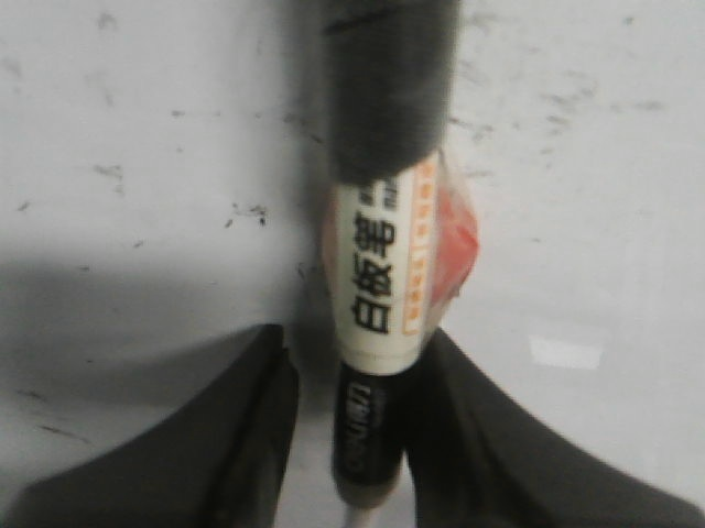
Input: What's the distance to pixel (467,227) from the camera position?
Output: ~10 centimeters.
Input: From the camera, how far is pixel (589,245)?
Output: ~11 centimeters.
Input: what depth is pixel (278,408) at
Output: ~10 centimeters.
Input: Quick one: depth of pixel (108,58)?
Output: ~10 centimeters.
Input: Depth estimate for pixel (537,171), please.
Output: ~11 centimeters.
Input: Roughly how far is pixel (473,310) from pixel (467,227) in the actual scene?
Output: ~3 centimeters.
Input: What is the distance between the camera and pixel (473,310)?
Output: ~12 centimeters.
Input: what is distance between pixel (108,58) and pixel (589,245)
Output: ~10 centimeters.
